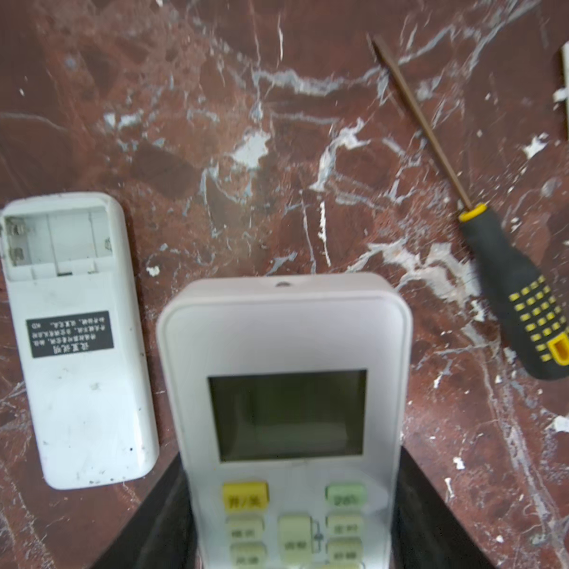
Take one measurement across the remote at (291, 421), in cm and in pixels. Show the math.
Real size: about 5.4 cm
Edge pixels: (173, 421), (403, 421)
Size in pixels = 403 - 173 = 230 px
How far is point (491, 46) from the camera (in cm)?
17.2
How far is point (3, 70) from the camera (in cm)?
15.4
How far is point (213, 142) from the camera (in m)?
0.17
